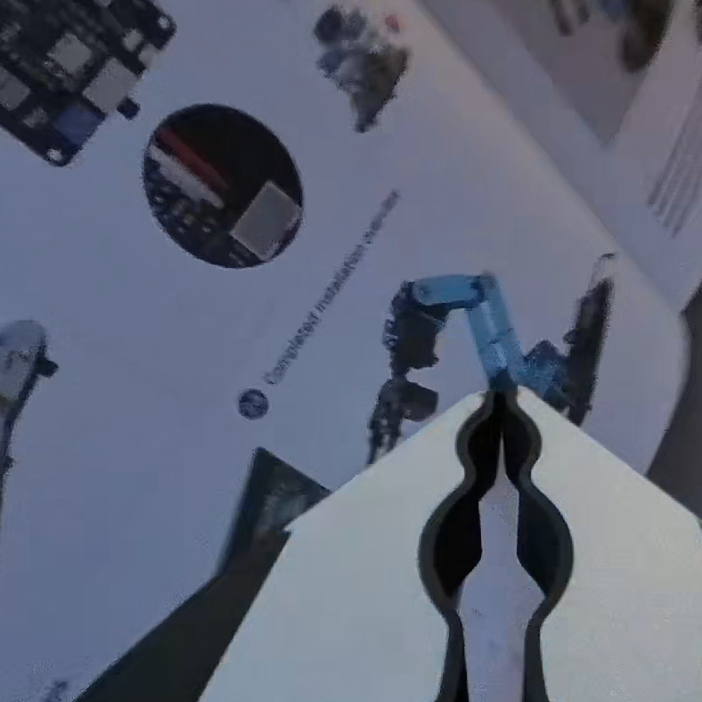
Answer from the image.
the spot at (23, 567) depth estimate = 12.3 cm
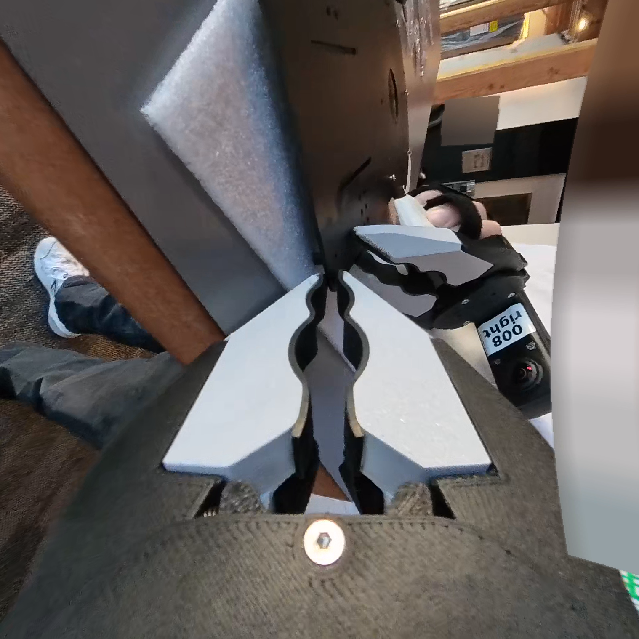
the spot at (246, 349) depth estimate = 9.4 cm
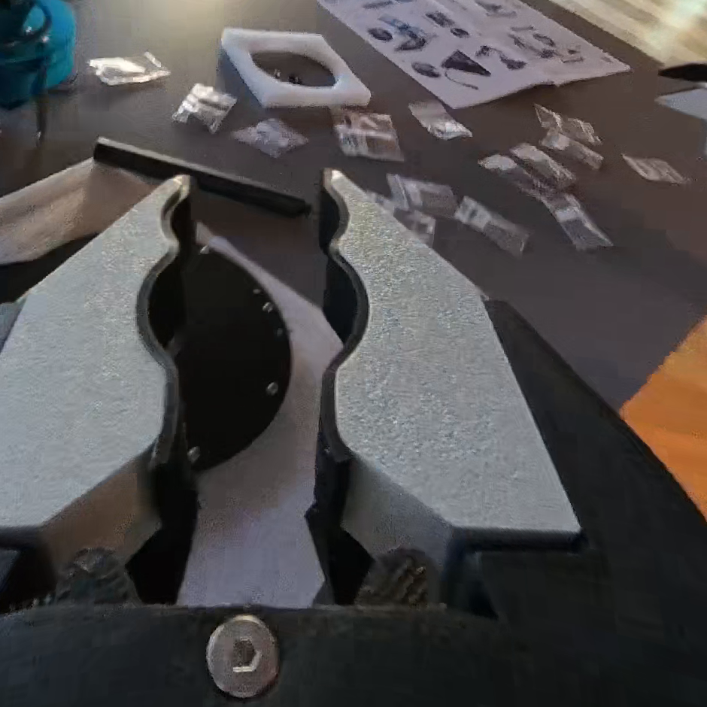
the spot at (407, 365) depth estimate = 8.6 cm
